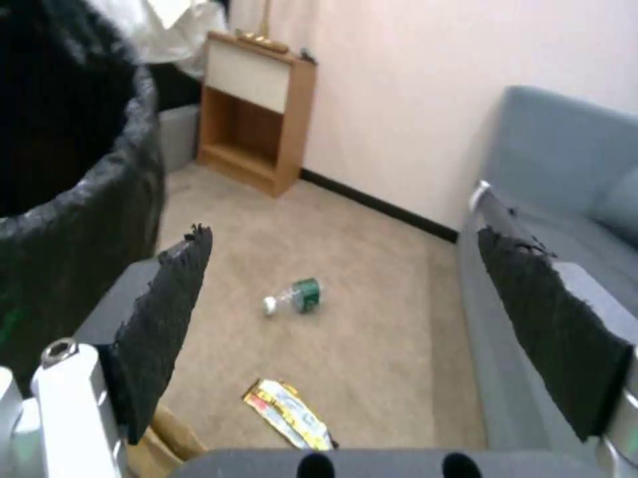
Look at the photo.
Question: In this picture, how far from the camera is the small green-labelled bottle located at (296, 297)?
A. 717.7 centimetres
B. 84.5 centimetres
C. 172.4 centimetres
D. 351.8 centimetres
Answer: B

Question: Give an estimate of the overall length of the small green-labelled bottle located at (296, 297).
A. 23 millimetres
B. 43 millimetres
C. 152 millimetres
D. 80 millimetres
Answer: C

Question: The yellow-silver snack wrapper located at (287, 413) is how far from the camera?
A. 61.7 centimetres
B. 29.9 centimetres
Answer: A

